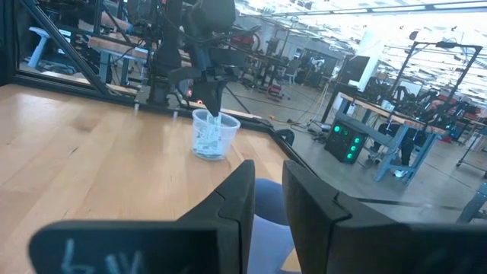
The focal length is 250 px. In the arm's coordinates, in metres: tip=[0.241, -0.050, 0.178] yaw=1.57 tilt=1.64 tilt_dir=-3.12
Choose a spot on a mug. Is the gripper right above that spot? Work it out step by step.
Mug: at (265, 207)
Going straight down, the gripper lands: below the image
Offset right in the image: about 0.052 m
Offset up in the image: about 0.174 m
Image right, in the arm's axes = (cos(yaw), sin(yaw)) = (cos(1.57), sin(1.57)) = (0.001, 1.000)
Image up, in the arm's axes = (-sin(yaw), cos(yaw)) = (-1.000, 0.001)
Move = offset right * image right + offset up * image up = 0.052 * (0.001, 1.000) + 0.174 * (-1.000, 0.001) = (-0.174, 0.052) m
New position = tip + move = (0.241, -0.050) + (-0.174, 0.052) = (0.067, 0.002) m
Length of the move = sqrt((-0.174)^2 + 0.052^2) = 0.182 m
Lined up (within 0.02 m)? 0.182 >= 0.02, so no
